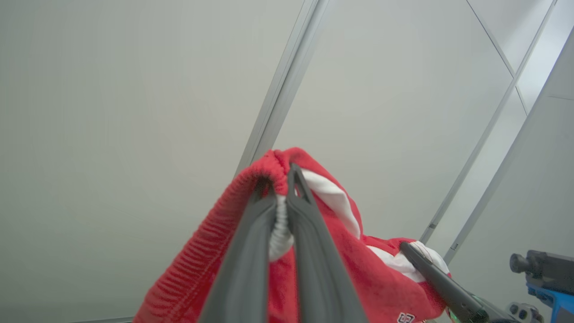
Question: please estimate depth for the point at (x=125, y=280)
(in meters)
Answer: 0.484 m

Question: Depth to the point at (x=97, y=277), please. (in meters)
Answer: 0.454 m

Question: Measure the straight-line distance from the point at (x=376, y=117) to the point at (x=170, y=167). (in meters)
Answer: 0.548 m

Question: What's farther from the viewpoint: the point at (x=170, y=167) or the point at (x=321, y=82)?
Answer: The point at (x=321, y=82)

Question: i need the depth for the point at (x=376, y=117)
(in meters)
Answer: 0.637 m

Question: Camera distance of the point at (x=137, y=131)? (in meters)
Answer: 0.407 m

